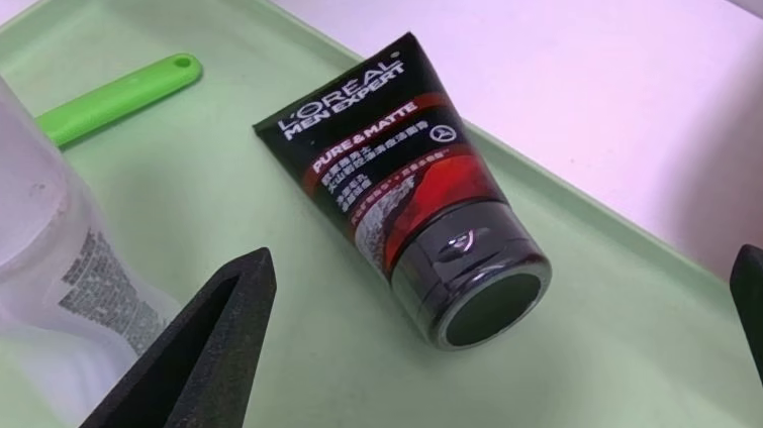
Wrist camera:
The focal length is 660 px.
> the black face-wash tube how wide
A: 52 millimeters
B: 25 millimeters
A
